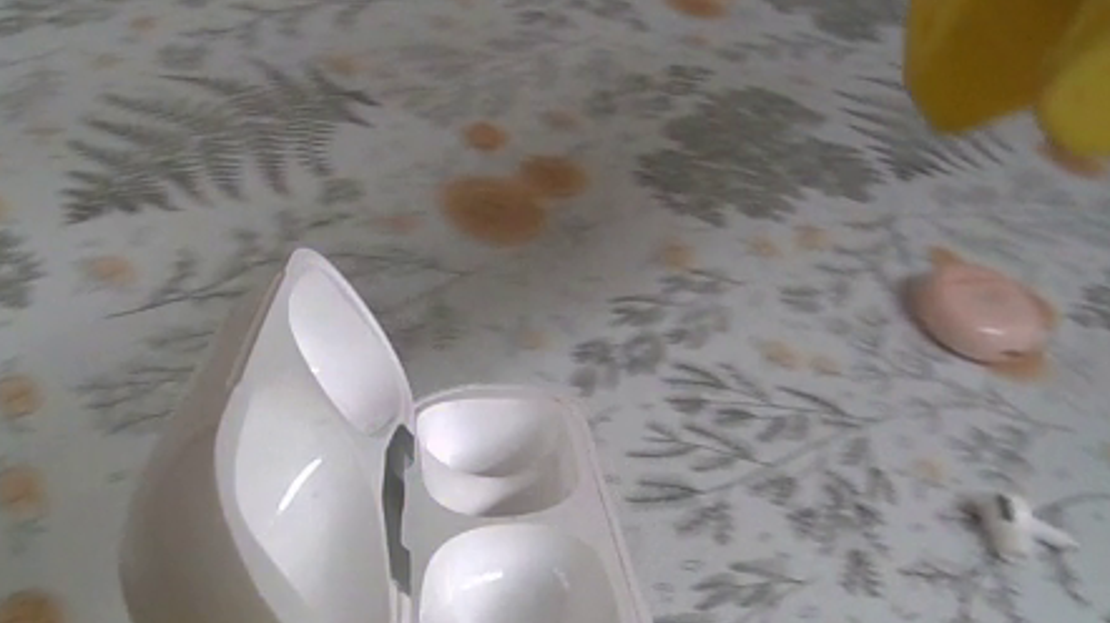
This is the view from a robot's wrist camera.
Which way should the pink round disc at (978,312) slide to get closer to the centre of the photo, right or left?
left
Stitching this image onto the right end of a panorama, would the pink round disc at (978,312) sit nearer the stitch line than the far edge?
no
